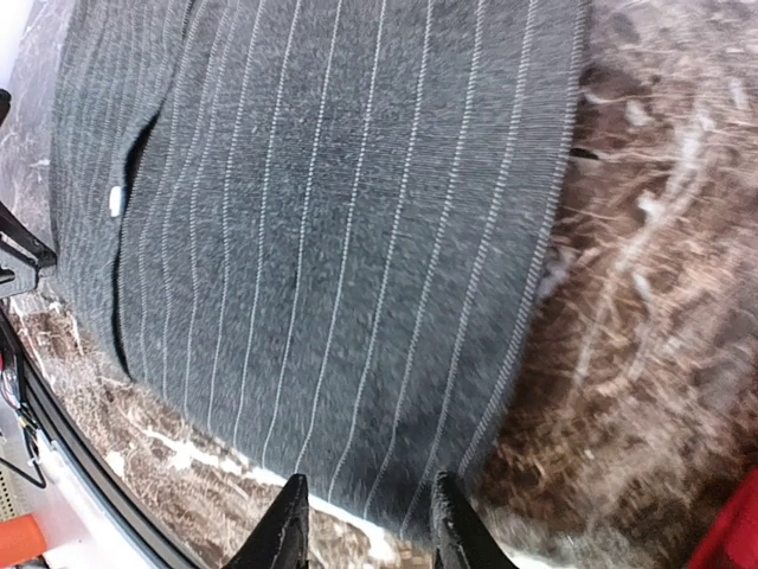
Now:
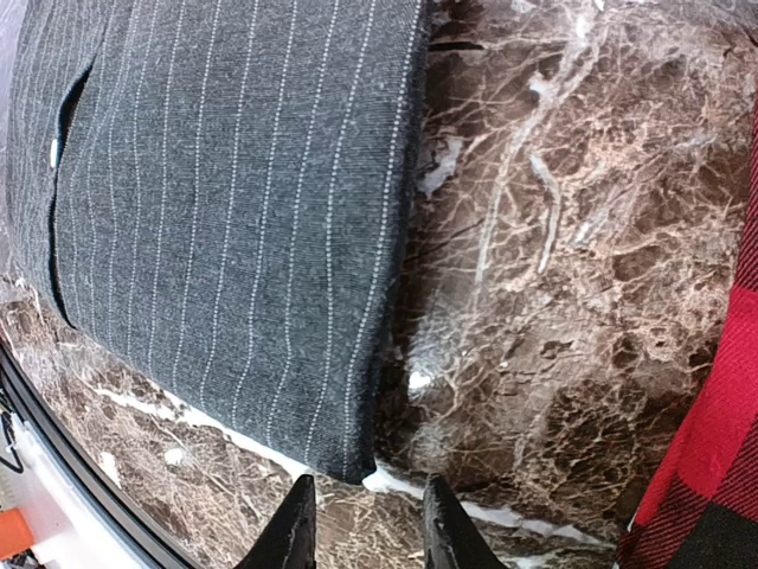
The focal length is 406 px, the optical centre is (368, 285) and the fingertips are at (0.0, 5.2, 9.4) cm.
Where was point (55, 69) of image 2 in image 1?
[107, 101]
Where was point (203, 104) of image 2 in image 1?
[310, 187]
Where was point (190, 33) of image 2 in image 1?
[293, 103]
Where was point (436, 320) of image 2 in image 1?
[531, 412]
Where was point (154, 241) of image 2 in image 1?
[246, 320]
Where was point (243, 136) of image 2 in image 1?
[356, 228]
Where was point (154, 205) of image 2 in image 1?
[246, 283]
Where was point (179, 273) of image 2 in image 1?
[274, 355]
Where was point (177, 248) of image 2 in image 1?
[272, 330]
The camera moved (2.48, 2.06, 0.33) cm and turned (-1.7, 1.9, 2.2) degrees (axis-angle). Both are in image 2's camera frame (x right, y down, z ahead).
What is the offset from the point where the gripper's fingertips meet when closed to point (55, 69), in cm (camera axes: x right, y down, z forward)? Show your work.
Match in image 1: (107, 101)
Lens distortion: too large to triangulate
Estimated depth ≈ 13.9 cm
Right of the camera ≈ -15.5 cm
Down from the camera ≈ -10.7 cm
From the fingertips = (right, down, depth) − fingertips = (-15.5, -10.7, 13.9) − (0.0, 5.2, 9.4) = (-15.5, -15.9, 4.5) cm
Between the fingers? no
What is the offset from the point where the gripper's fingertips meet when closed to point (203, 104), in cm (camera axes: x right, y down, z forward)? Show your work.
Match in image 1: (310, 187)
Lens distortion: too large to triangulate
Estimated depth ≈ 9.8 cm
Right of the camera ≈ -4.6 cm
Down from the camera ≈ -5.0 cm
From the fingertips = (right, down, depth) − fingertips = (-4.6, -5.0, 9.8) − (0.0, 5.2, 9.4) = (-4.6, -10.2, 0.4) cm
Between the fingers? no
